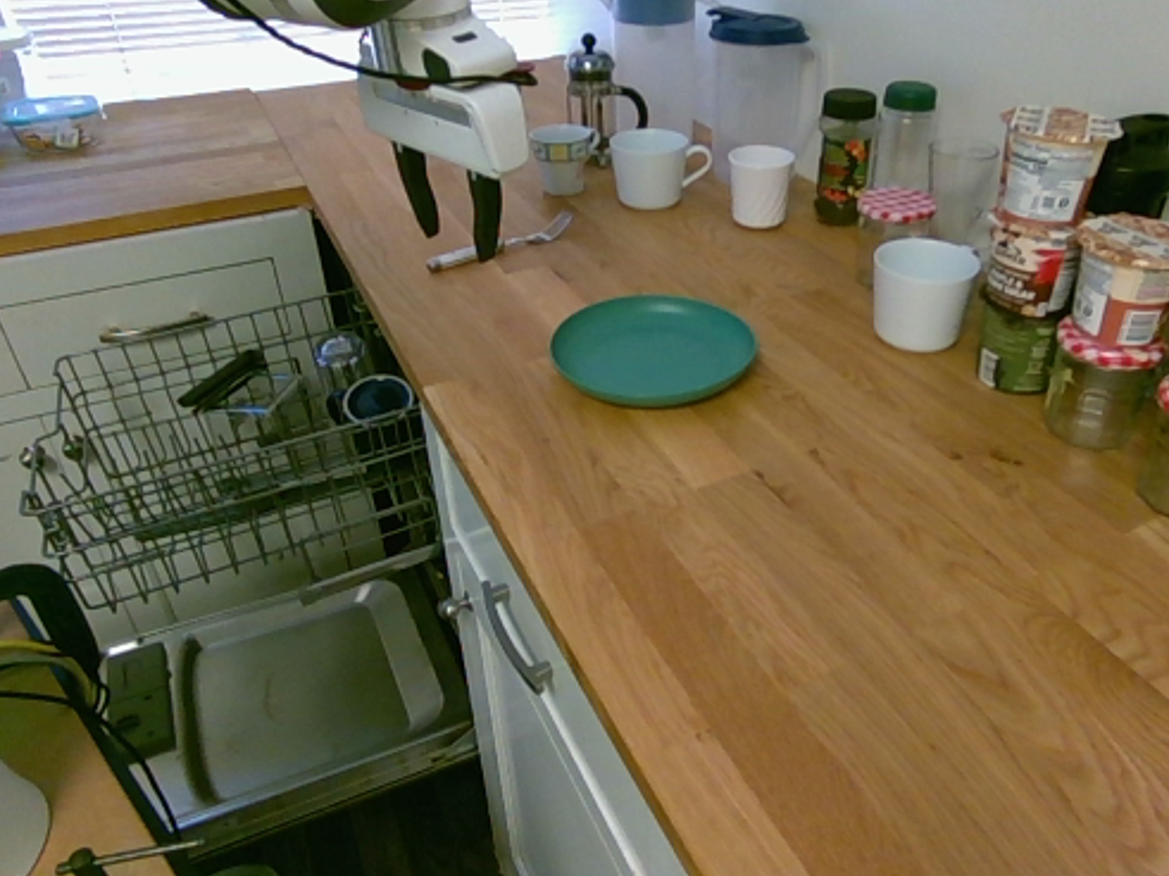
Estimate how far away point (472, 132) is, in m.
0.770
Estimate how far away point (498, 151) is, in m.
0.764
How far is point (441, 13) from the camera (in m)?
0.740
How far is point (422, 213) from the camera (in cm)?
89.8
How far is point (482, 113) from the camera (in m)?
0.743
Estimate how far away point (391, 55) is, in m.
0.755
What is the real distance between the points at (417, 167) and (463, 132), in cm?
11.6
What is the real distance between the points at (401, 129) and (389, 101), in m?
0.026
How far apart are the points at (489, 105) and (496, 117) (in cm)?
1.1
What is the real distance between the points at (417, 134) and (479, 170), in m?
0.077
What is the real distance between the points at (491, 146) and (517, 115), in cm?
3.6
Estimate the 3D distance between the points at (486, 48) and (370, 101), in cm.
17.1
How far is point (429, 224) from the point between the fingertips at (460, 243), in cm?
4.1
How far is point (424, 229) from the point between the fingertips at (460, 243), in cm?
4.3
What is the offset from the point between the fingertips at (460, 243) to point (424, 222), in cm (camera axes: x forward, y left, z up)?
0.7, 3.7, 2.2
